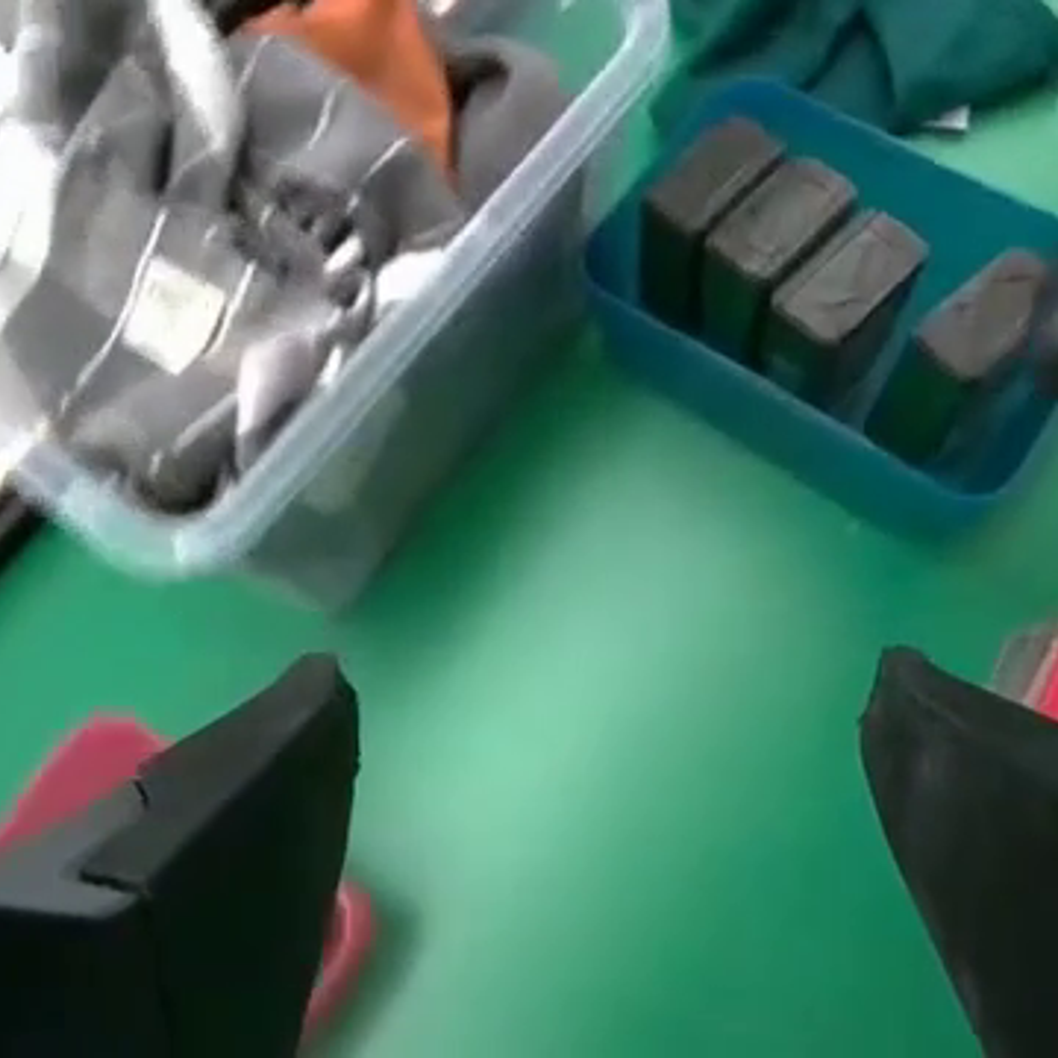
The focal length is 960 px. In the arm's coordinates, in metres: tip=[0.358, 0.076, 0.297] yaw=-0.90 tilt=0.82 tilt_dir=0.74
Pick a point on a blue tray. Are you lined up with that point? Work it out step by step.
Blue tray: at (927, 501)
Spot straight below the gripper: (605, 919)
Offset right in the picture ≈ 0.123 m
Offset up in the picture ≈ 0.137 m
Picture right, in the arm's axes = (cos(yaw), sin(yaw)) = (cos(-0.90), sin(-0.90)) = (0.622, -0.783)
Picture up, in the arm's axes = (-sin(yaw), cos(yaw)) = (0.783, 0.622)
Move = offset right × picture right + offset up × picture up = 0.123 × (0.622, -0.783) + 0.137 × (0.783, 0.622) = (0.184, -0.011) m
New position = tip + move = (0.358, 0.076) + (0.184, -0.011) = (0.542, 0.065) m
Distance to move = √(0.184² + (-0.011)²) = 0.184 m
Lined up (within 0.02 m)? 0.184 ≥ 0.02, so no
